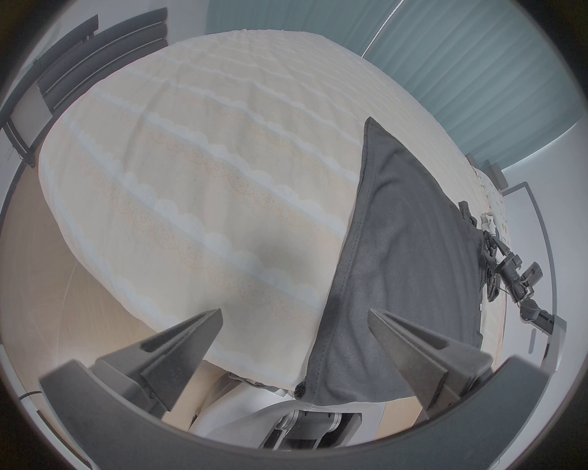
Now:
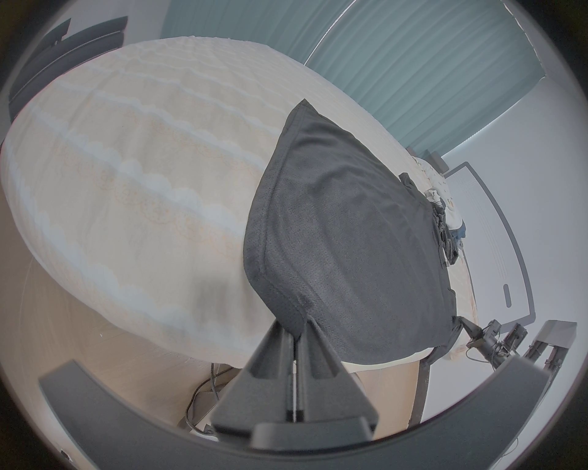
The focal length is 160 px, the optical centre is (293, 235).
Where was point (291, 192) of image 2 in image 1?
[363, 260]
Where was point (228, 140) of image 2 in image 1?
[307, 197]
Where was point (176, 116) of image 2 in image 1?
[250, 162]
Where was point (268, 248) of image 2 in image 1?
[338, 320]
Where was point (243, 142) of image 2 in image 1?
[321, 198]
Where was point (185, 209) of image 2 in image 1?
[274, 287]
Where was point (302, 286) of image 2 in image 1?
[356, 347]
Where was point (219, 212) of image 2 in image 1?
[302, 288]
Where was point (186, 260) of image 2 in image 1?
[275, 330]
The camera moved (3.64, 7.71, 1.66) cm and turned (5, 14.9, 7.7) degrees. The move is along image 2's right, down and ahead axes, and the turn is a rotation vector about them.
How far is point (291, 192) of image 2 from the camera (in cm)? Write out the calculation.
Match in image 1: (363, 260)
Lens distortion: small
Corrected for the turn = (363, 260) rotated by (-5, -14.9, -7.7) degrees = (322, 266)
Shift in y = 266 - 192 = 74 px
Pixels from centre = 266 - 235 = 31 px
Depth = (focal length · move down - pixels from centre · move ahead) / shift = (160 · 7.71 - 31 · 1.66) / 74 = (1233.6 - 51.46) / 74 = 1182.14 / 74 = 16.0 cm
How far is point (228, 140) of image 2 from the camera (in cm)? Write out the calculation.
Match in image 1: (307, 197)
Lens distortion: too large to triangulate
Depth by eye ≈ 14.8 cm
